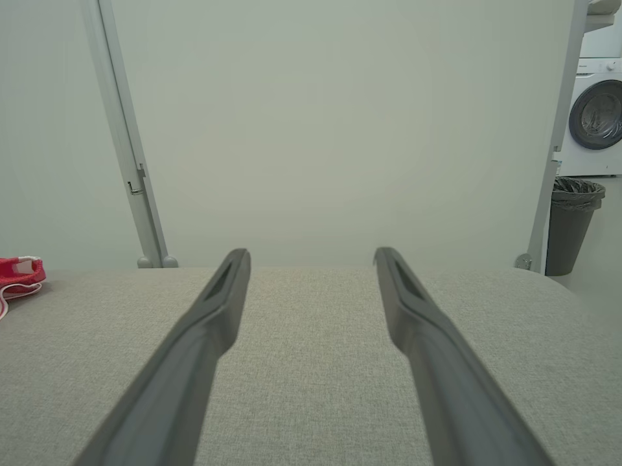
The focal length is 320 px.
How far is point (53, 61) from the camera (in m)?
0.692
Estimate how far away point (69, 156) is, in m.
0.769
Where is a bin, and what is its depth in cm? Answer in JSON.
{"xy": [576, 222], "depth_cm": 103.3}
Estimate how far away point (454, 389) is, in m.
0.060
